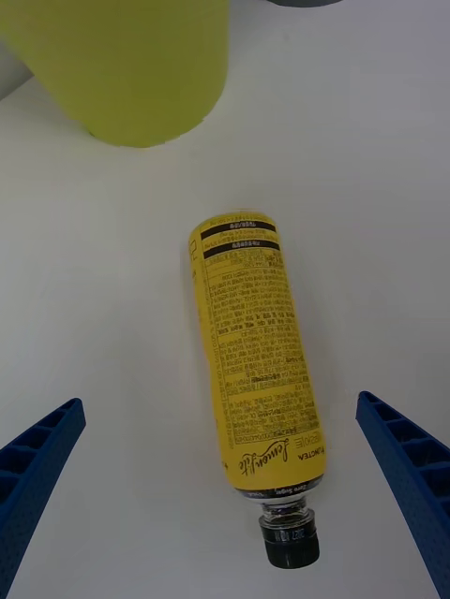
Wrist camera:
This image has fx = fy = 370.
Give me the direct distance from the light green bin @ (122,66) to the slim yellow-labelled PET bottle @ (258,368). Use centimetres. Close to 21.5 centimetres.
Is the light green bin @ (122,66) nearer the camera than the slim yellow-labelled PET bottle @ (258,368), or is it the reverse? Should be the slim yellow-labelled PET bottle.
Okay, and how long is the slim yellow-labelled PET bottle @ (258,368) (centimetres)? Around 20.5 centimetres long.
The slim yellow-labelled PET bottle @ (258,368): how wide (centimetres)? I'd put it at 6.0 centimetres.
